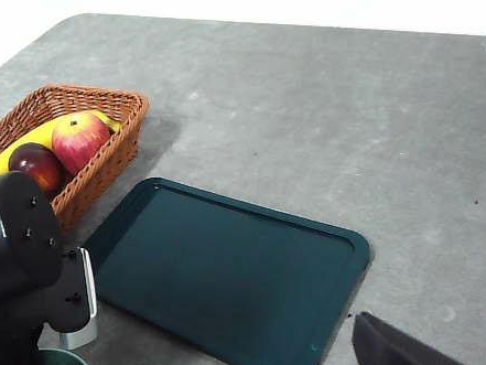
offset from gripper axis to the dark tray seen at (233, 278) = right 0.058m, down 0.155m
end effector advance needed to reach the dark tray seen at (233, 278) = 0.304m
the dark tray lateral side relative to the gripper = right
